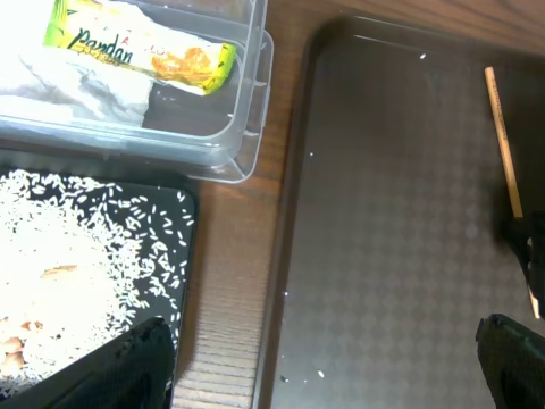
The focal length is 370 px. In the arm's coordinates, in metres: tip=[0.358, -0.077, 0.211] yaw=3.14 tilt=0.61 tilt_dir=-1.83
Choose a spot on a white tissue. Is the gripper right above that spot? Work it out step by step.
White tissue: at (53, 80)
Where the gripper would land: (275, 280)
Gap right in the image: about -0.167 m
Gap up in the image: about 0.146 m
Image right, in the arm's axes = (cos(yaw), sin(yaw)) = (cos(3.14), sin(3.14)) = (-1.000, 0.002)
Image up, in the arm's axes = (-sin(yaw), cos(yaw)) = (-0.002, -1.000)
Move = gap right * image right + gap up * image up = -0.167 * (-1.000, 0.002) + 0.146 * (-0.002, -1.000) = (0.167, -0.146) m
Goal = tip + move = (0.358, -0.077) + (0.167, -0.146) = (0.525, -0.223) m
Distance to move = sqrt(0.167^2 + (-0.146)^2) = 0.222 m
Lined up (within 0.02 m)? 0.222 >= 0.02, so no
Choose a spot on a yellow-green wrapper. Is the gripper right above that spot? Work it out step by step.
Yellow-green wrapper: at (107, 30)
Where the gripper would land: (275, 280)
Gap right in the image: about -0.137 m
Gap up in the image: about 0.194 m
Image right, in the arm's axes = (cos(yaw), sin(yaw)) = (cos(3.14), sin(3.14)) = (-1.000, 0.002)
Image up, in the arm's axes = (-sin(yaw), cos(yaw)) = (-0.002, -1.000)
Move = gap right * image right + gap up * image up = -0.137 * (-1.000, 0.002) + 0.194 * (-0.002, -1.000) = (0.137, -0.194) m
Goal = tip + move = (0.358, -0.077) + (0.137, -0.194) = (0.495, -0.271) m
Distance to move = sqrt(0.137^2 + (-0.194)^2) = 0.237 m
Lined up (within 0.02 m)? 0.237 >= 0.02, so no
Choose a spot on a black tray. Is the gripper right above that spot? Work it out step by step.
Black tray: at (396, 267)
Where the gripper would land: (275, 280)
Gap right in the image: about 0.106 m
Gap up in the image: about 0.010 m
Image right, in the arm's axes = (cos(yaw), sin(yaw)) = (cos(3.14), sin(3.14)) = (-1.000, 0.002)
Image up, in the arm's axes = (-sin(yaw), cos(yaw)) = (-0.002, -1.000)
Move = gap right * image right + gap up * image up = 0.106 * (-1.000, 0.002) + 0.010 * (-0.002, -1.000) = (-0.106, -0.010) m
Goal = tip + move = (0.358, -0.077) + (-0.106, -0.010) = (0.252, -0.087) m
Distance to move = sqrt((-0.106)^2 + (-0.010)^2) = 0.106 m
Lined up (within 0.02 m)? 0.106 >= 0.02, so no
